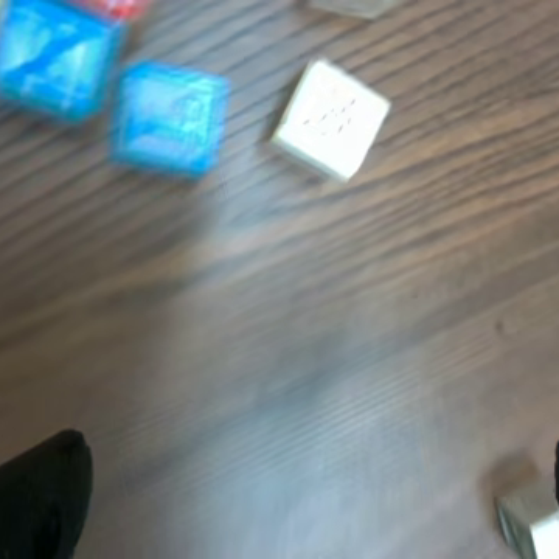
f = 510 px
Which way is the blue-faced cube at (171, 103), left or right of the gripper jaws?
left
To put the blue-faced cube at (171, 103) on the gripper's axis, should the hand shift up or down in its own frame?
up
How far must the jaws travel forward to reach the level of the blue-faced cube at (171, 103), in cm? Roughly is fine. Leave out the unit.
9
